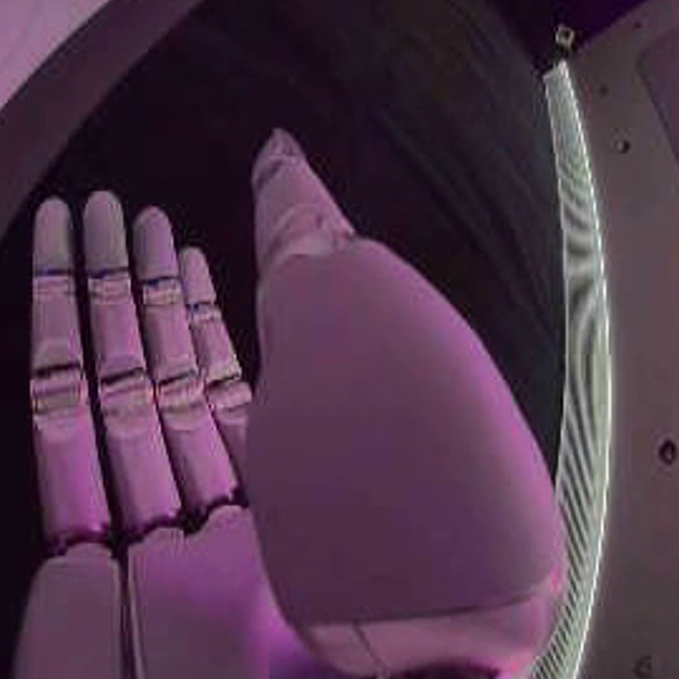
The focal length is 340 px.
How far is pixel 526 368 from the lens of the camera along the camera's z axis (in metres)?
1.289

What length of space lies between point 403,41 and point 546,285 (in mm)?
1116

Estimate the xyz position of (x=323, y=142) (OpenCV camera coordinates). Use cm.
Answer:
(-3.4, -38.4, 76.8)

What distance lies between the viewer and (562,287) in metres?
1.632

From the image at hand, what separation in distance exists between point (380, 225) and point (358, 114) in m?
0.258

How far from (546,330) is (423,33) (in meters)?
1.170

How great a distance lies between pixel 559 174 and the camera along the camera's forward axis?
1839 mm

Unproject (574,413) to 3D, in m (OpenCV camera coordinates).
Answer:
(1.191, 0.316, 1.494)

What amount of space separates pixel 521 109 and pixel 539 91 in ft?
1.867

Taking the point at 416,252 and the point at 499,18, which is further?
the point at 499,18

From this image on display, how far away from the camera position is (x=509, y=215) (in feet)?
4.275

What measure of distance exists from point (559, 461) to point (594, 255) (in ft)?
3.109

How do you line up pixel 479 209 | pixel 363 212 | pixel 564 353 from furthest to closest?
pixel 564 353, pixel 479 209, pixel 363 212

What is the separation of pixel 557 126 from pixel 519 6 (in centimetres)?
71.6

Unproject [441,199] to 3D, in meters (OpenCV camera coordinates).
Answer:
(0.330, -0.349, 1.019)

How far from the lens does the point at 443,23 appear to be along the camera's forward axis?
119.8 centimetres

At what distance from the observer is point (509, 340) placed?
1208 mm

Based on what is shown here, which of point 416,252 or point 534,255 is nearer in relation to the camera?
point 416,252

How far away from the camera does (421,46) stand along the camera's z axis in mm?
1062

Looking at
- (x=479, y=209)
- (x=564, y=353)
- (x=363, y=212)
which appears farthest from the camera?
(x=564, y=353)

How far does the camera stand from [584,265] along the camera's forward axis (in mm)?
1656

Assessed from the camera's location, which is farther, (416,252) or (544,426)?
(544,426)

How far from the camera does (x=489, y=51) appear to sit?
4.724 feet
